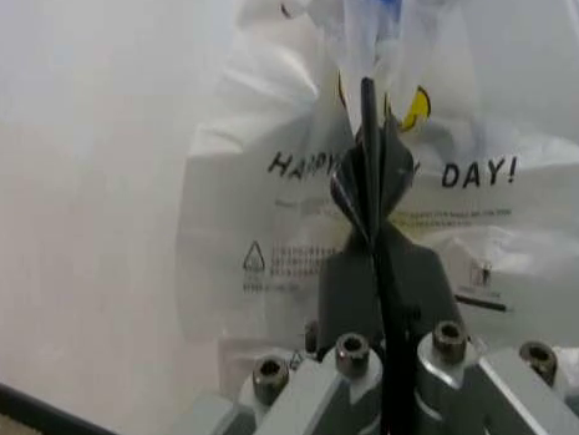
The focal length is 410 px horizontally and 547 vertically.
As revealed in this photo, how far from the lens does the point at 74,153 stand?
2.184 feet

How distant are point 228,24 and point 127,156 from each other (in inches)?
8.71

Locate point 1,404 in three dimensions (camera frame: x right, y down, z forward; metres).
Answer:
(-0.574, 0.282, 0.856)

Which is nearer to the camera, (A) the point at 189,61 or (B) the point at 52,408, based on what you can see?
(A) the point at 189,61

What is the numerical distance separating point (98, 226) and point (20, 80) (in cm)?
22.1

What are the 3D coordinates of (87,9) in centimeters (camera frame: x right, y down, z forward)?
(-28.5, -22.2, 61.3)

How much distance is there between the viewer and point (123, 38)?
1.941ft

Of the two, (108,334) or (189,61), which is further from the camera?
(108,334)

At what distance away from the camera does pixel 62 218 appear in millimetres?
699

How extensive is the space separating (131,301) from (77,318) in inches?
5.22

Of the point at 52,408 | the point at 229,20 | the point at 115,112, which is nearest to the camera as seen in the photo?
the point at 229,20

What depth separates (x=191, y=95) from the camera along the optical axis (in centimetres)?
55.4

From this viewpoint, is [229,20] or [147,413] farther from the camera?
[147,413]

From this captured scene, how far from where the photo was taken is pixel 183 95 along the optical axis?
0.560 metres

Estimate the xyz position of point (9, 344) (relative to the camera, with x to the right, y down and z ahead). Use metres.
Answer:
(-0.534, 0.184, 0.820)

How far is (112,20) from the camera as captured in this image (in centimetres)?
59.6

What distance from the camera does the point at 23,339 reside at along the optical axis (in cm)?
79.8

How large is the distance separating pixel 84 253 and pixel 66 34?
0.252 meters

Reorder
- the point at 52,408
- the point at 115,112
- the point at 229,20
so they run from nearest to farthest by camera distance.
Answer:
the point at 229,20
the point at 115,112
the point at 52,408

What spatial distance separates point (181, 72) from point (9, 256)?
0.467 meters

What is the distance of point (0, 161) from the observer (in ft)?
2.453

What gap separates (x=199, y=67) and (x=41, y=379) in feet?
1.858

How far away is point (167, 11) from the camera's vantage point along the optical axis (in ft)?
1.814
